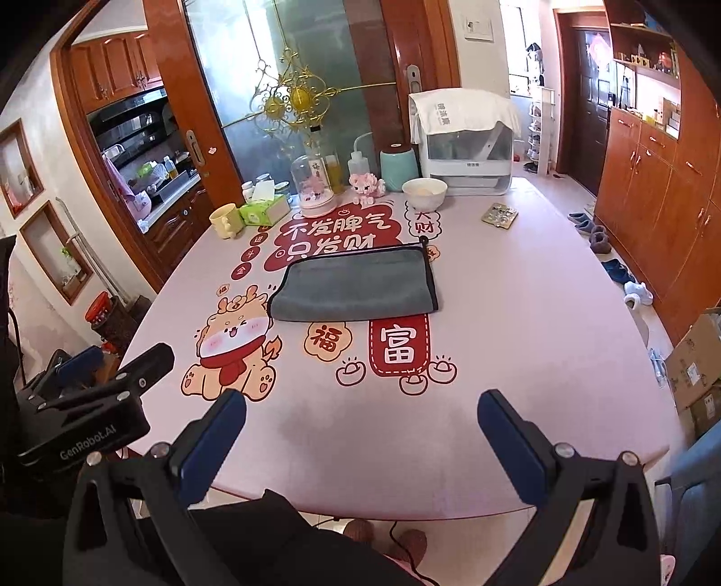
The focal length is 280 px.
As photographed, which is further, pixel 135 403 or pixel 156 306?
pixel 156 306

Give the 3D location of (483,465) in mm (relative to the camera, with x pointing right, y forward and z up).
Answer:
(150, 275, -191)

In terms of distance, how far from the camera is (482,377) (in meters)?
0.354

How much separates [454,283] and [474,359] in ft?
0.528

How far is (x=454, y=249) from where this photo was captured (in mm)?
543

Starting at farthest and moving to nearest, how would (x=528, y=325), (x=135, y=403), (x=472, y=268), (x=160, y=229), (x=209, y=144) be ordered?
1. (x=160, y=229)
2. (x=209, y=144)
3. (x=472, y=268)
4. (x=528, y=325)
5. (x=135, y=403)

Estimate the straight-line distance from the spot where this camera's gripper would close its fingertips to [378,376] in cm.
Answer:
26.5

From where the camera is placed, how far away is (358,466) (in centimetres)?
30.6

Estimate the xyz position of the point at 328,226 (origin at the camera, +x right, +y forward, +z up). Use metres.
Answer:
(-0.086, 0.695, 0.220)

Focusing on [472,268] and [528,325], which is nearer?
[528,325]

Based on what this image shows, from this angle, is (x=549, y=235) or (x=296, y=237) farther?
(x=296, y=237)

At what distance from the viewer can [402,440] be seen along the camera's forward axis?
1.049 feet

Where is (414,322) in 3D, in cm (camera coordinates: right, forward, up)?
(8.6, 44.0, -2.0)

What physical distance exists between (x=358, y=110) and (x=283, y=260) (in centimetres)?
54.0

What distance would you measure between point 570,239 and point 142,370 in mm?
766

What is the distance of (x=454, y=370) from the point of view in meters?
0.371

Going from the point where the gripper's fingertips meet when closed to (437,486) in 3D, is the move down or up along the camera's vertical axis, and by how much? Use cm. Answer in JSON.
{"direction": "down", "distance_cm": 17.4}

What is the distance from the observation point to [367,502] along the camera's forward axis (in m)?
0.273

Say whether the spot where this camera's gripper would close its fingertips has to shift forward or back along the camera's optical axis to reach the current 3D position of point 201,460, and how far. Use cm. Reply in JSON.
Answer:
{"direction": "back", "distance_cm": 6.0}

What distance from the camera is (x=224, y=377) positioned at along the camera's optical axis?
43.0cm

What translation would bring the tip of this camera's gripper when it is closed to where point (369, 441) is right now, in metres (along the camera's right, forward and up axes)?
(0.009, 0.197, -0.132)

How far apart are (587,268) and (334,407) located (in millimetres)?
575

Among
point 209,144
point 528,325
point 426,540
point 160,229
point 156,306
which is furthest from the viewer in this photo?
point 160,229

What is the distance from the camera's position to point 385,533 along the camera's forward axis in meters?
0.745

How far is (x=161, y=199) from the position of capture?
1.366m

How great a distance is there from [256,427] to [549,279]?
1.899 feet

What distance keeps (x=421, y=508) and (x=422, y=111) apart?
762mm
